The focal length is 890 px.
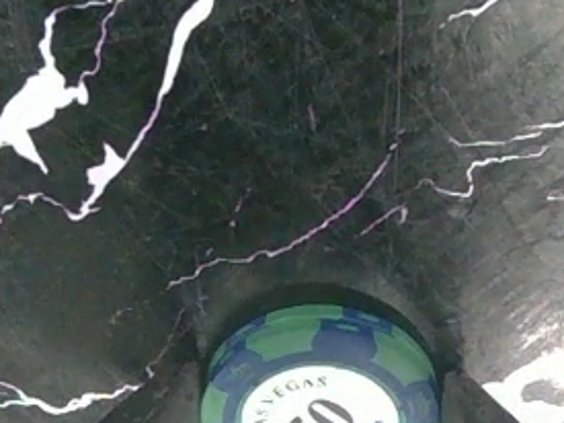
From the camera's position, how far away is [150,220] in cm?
13.3

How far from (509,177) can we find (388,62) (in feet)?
0.081

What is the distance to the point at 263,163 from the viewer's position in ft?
0.417

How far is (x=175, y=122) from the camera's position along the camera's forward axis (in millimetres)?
125

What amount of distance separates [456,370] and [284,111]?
2.05 inches

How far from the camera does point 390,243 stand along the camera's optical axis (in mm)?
132

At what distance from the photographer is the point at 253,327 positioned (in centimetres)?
13.8

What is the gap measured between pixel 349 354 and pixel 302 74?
0.137 ft

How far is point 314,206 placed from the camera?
13.0 centimetres

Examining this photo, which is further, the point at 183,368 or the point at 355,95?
the point at 183,368

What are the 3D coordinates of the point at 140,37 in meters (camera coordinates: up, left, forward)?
(0.022, 0.018, 0.119)

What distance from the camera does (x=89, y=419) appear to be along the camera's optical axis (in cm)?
15.4

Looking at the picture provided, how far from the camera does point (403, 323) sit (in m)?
0.140

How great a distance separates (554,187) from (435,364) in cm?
3.6

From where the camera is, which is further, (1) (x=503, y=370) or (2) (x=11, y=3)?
(1) (x=503, y=370)

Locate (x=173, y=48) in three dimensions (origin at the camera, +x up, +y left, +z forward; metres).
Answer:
(0.021, 0.014, 0.119)

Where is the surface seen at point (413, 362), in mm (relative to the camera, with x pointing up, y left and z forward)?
(-23, -20, 136)

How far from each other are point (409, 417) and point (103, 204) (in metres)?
0.057

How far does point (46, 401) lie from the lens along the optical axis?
0.501 feet
